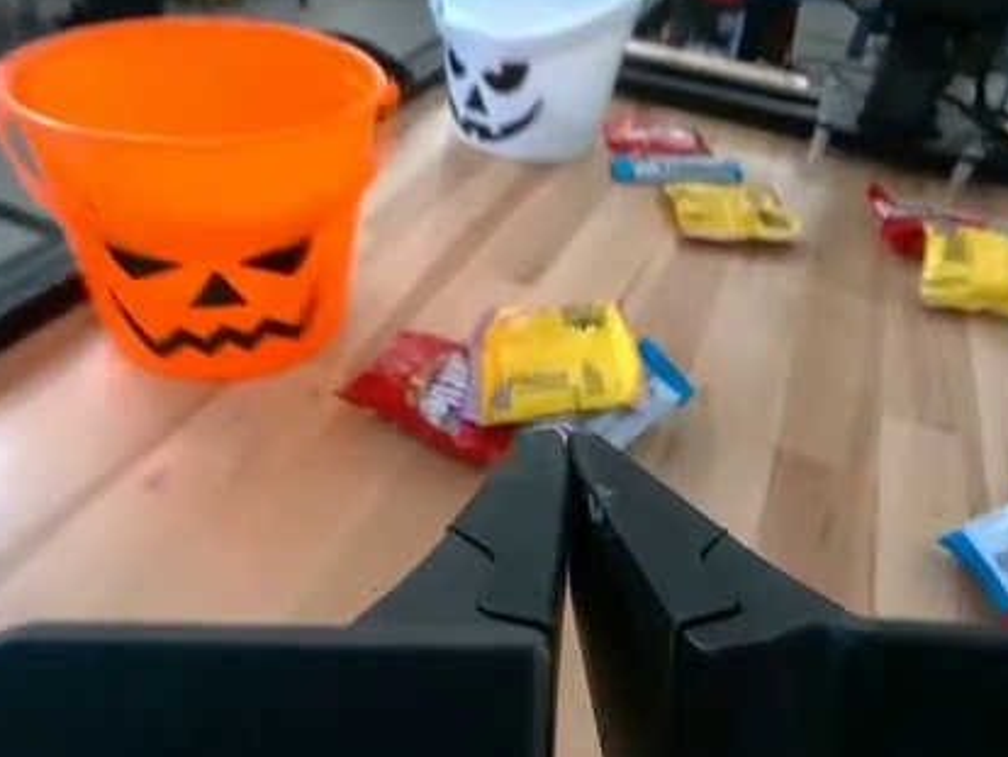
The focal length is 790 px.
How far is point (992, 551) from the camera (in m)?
0.282
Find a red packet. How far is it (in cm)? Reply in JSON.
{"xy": [410, 388], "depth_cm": 32.9}
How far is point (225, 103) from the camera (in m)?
0.385
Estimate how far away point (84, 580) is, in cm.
25.4
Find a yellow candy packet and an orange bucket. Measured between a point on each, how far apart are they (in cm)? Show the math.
Yellow candy packet: at (556, 354), depth ≈ 34.0 cm
Orange bucket: at (193, 156), depth ≈ 26.5 cm
Offset in the image plane ≈ 14.5 cm
Depth offset = 34.0 − 26.5 = 7.5 cm
Total distance = √(offset in the image plane² + depth offset²) = √(14.5² + 7.5²) = 16.3 cm
